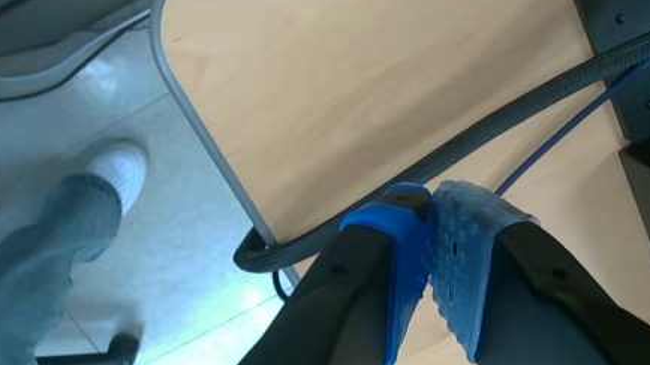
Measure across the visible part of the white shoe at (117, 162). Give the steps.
Actual span ≈ 9.8 cm
Edge pixels: (103, 147), (140, 189)
Span in pixels = √((140 - 103)² + (189 - 147)²) = 56 px
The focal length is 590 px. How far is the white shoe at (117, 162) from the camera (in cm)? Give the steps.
Distance = focal length × actual span / span in pixels = 590 × 9.8 / 56 = 103.2 cm
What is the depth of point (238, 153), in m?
0.369
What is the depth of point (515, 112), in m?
0.346
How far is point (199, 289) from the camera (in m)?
1.157
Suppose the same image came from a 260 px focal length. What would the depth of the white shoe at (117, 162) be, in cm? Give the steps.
Distance = focal length × actual span / span in pixels = 260 × 9.8 / 56 = 45.5 cm
